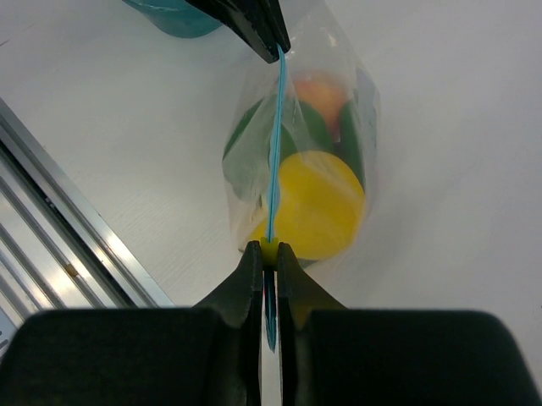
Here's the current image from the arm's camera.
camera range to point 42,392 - 29 millimetres
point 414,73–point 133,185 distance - 354 millimetres
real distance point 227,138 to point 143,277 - 175 millimetres
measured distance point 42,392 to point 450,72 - 473 millimetres
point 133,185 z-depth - 363 millimetres
